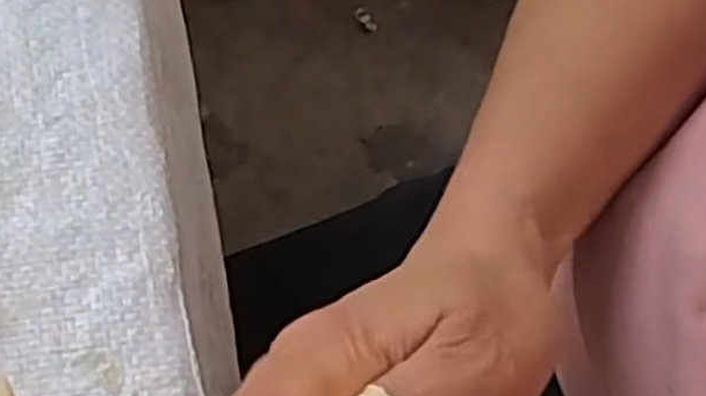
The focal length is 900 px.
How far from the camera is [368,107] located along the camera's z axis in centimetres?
116.8

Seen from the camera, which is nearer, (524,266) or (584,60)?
(524,266)

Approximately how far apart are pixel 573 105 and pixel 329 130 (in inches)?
34.72

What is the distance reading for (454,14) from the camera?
1.26 meters

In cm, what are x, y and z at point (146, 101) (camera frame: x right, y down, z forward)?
(-7.2, -3.3, 31.4)

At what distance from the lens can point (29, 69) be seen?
31.2 centimetres

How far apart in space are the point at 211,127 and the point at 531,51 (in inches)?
33.59

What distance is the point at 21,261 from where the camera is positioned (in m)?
0.28

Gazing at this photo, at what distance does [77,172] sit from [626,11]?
18.2cm

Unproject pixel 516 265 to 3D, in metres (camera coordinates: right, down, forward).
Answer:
(0.041, 0.017, 0.232)

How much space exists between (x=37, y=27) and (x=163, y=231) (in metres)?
0.09

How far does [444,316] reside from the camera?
20.0 cm

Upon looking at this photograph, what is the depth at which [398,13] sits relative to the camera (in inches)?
49.31

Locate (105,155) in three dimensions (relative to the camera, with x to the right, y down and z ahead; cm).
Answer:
(-8.3, -1.4, 30.0)

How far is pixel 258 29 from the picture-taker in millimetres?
1201

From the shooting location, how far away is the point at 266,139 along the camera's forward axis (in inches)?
44.23

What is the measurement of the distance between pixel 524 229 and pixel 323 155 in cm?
89.3

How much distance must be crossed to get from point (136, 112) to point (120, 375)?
0.09 metres

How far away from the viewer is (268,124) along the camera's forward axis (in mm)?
1133
